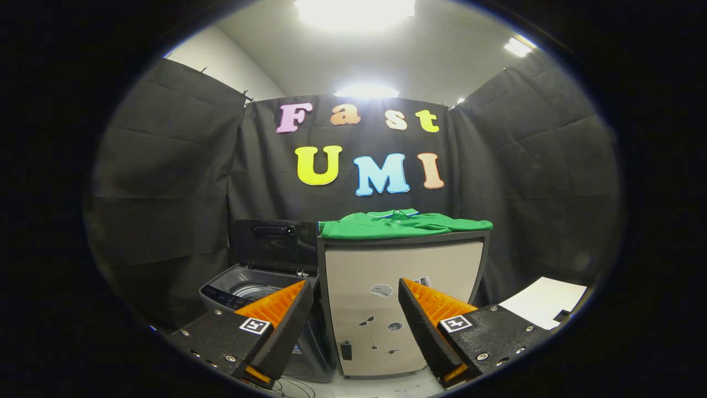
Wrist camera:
As for the spot at pixel (458,307) and the spot at pixel (389,102), the farther away is the spot at pixel (389,102).
Between the spot at pixel (256,218) and the spot at pixel (262,328), the one more in the foreground is the spot at pixel (262,328).
The scene depth at the spot at pixel (343,178) is 117.4cm.
Between the spot at pixel (390,264) and the spot at pixel (476,155), the more distant from the lens is the spot at pixel (476,155).
The actual distance between the spot at pixel (476,155) and the spot at pixel (389,102) is close to 86.4cm.
